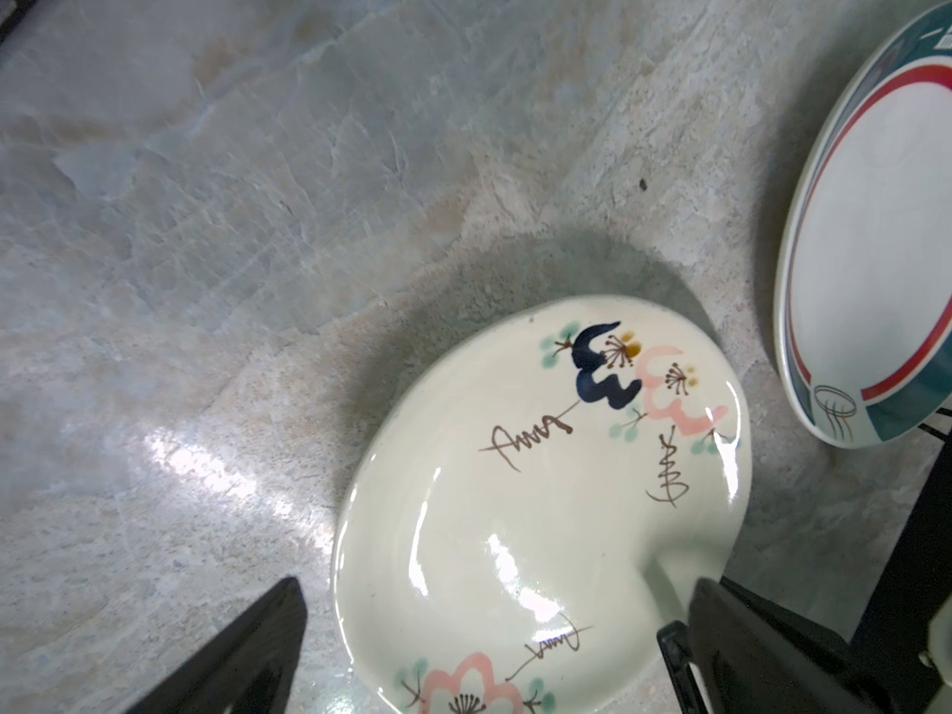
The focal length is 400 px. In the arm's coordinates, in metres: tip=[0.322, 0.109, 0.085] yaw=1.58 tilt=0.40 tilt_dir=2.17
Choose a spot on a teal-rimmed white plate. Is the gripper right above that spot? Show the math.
Teal-rimmed white plate: at (897, 235)
Going straight down, the gripper lands at: (435, 451)
Error right in the image: about 0.267 m
Error up in the image: about 0.082 m
Image right, in the arm's axes = (cos(yaw), sin(yaw)) = (cos(1.58), sin(1.58)) = (-0.009, 1.000)
Image up, in the arm's axes = (-sin(yaw), cos(yaw)) = (-1.000, -0.009)
Move = error right * image right + error up * image up = 0.267 * (-0.009, 1.000) + 0.082 * (-1.000, -0.009) = (-0.084, 0.266) m
New position = tip + move = (0.322, 0.109) + (-0.084, 0.266) = (0.238, 0.375) m
Distance to move = sqrt((-0.084)^2 + 0.266^2) = 0.279 m
Lined up (within 0.02 m)? 0.279 >= 0.02, so no
